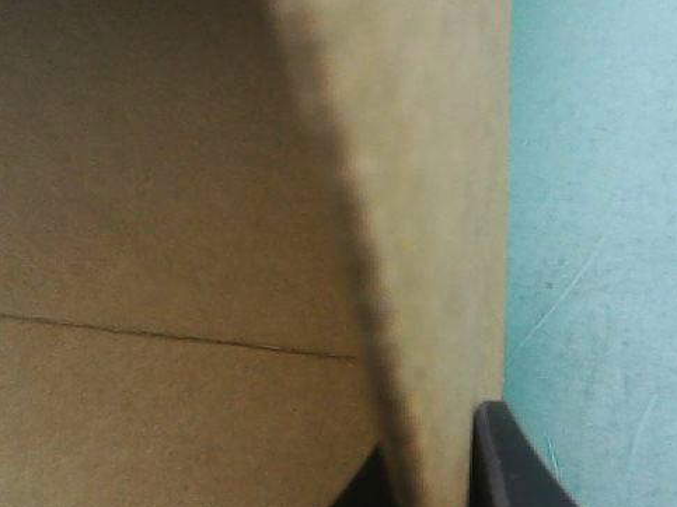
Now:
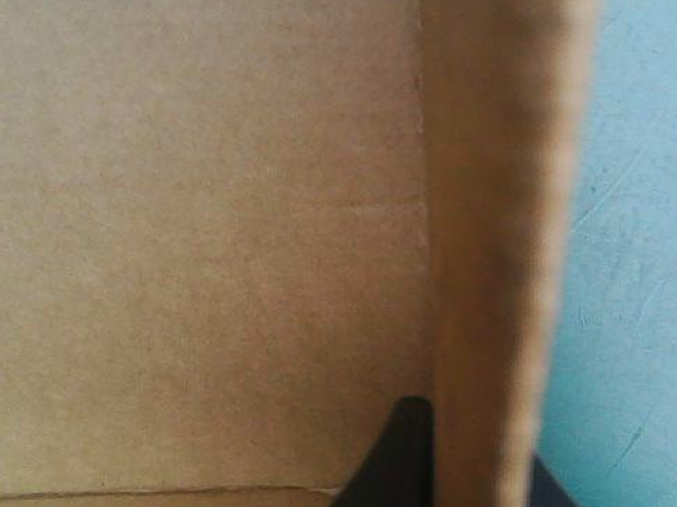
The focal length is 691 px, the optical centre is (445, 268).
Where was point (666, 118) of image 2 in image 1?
[630, 197]
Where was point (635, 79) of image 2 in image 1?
[586, 158]
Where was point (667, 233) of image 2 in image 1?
[653, 332]
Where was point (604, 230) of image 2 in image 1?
[569, 334]
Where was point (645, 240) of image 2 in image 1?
[625, 343]
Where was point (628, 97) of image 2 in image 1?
[580, 178]
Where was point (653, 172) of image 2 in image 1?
[623, 260]
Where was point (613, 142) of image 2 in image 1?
[568, 228]
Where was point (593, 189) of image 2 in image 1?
[549, 285]
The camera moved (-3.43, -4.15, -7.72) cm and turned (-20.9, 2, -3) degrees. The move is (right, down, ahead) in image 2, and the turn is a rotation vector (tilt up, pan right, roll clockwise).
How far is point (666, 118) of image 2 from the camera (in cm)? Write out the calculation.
Match in image 1: (630, 197)
Lens distortion: small
Corrected for the turn = (630, 197) rotated by (20.9, -2, 3) degrees = (634, -68)
Disparity in y = -68 - 118 = -186 px
Pixels from centre = -68 - 268 = -336 px
Depth = (focal length * move down - pixels from centre * move ahead) / disparity = (691 * (-4.15) - (-336) * (-7.72)) / (-186) = (-2867.65 - 2593.92) / (-186) = -5461.57 / (-186) = 29.4 cm
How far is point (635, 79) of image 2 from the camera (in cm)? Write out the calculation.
Match in image 1: (586, 158)
Lens distortion: small
Corrected for the turn = (586, 158) rotated by (20.9, -2, 3) degrees = (592, -119)
Disparity in y = -119 - 79 = -198 px
Pixels from centre = -119 - 268 = -387 px
Depth = (focal length * move down - pixels from centre * move ahead) / disparity = (691 * (-4.15) - (-387) * (-7.72)) / (-198) = (-2867.65 - 2987.64) / (-198) = -5855.29 / (-198) = 29.6 cm
